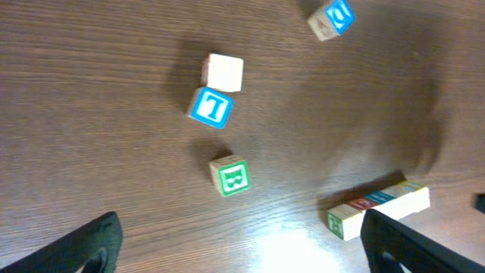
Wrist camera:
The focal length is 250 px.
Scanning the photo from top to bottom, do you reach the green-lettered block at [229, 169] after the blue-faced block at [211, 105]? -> yes
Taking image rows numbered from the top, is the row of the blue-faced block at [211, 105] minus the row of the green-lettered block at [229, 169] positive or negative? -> negative
